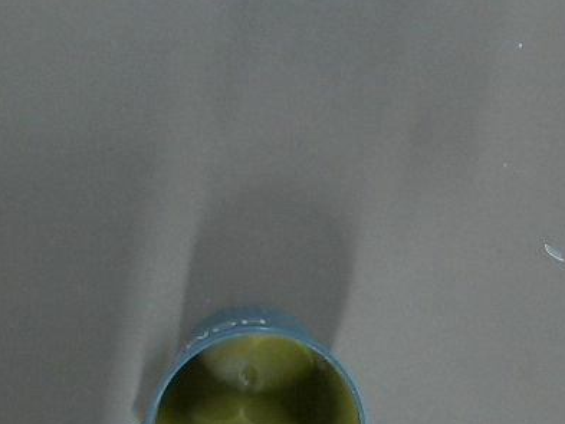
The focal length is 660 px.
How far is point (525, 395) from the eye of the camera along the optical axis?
0.35 m

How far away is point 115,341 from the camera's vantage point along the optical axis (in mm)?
337

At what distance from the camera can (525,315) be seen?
1.168 feet

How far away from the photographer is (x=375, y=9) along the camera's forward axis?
1.154 feet

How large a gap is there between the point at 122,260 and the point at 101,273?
13 millimetres

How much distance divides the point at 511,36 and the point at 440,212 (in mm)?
99

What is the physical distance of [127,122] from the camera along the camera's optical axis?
34.0 centimetres

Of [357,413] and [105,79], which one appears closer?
[357,413]

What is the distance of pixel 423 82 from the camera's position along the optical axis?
354 mm

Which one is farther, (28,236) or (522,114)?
(522,114)

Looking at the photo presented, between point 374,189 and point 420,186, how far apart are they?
24mm

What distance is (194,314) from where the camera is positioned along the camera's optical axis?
1.117 feet

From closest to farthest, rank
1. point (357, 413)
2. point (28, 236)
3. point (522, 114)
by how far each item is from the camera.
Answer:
1. point (357, 413)
2. point (28, 236)
3. point (522, 114)

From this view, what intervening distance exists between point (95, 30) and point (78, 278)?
0.416 feet

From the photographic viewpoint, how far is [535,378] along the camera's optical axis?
35.6 centimetres

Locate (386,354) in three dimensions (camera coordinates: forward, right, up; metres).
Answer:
(0.349, 0.054, -0.075)

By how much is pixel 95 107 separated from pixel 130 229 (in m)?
0.07

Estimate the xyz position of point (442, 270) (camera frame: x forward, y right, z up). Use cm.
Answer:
(35.3, 8.4, -3.1)

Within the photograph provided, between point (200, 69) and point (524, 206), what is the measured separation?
0.18 meters

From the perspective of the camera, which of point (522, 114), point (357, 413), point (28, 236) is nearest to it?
point (357, 413)

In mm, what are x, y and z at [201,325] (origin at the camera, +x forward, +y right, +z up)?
(323, -40, -56)

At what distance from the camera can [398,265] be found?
351 millimetres

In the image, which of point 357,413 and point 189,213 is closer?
point 357,413
